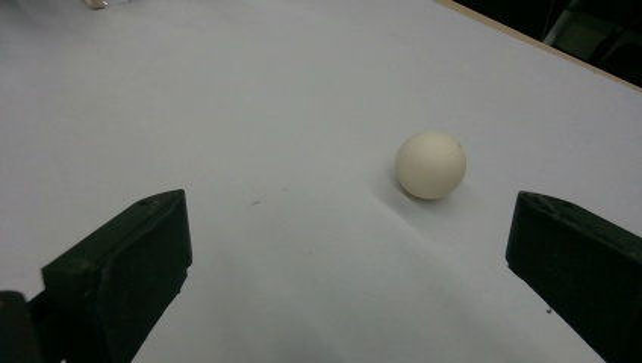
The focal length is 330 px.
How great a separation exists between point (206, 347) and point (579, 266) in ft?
0.419

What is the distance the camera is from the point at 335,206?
7.33 inches

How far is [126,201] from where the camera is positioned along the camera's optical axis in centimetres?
17.0

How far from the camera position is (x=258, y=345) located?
5.29 inches

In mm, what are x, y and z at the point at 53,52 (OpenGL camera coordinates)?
(-199, 96, -244)

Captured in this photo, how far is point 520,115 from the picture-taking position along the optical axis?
276mm

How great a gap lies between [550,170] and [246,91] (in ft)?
0.749

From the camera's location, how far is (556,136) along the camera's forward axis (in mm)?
262

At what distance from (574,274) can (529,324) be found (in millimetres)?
106

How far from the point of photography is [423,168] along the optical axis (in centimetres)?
17.9

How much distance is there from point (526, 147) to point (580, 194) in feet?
0.158

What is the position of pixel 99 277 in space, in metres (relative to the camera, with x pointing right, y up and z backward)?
(-0.037, -0.016, -0.055)

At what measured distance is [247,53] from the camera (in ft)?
0.919

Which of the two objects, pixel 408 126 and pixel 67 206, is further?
pixel 408 126

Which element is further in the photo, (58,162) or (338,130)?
(338,130)

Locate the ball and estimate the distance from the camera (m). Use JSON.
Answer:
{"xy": [430, 165], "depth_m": 0.178}

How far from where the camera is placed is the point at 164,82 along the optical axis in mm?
239

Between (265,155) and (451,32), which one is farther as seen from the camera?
(451,32)
